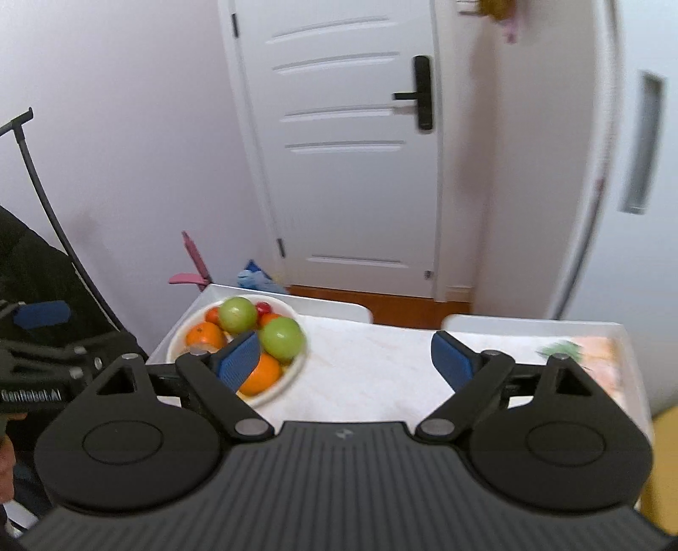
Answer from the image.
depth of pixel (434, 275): 1.381 m
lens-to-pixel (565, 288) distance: 0.364 m
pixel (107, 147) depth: 0.668 m
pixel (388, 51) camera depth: 0.874 m
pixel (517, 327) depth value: 0.379 m
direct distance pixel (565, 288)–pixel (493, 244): 0.636 m
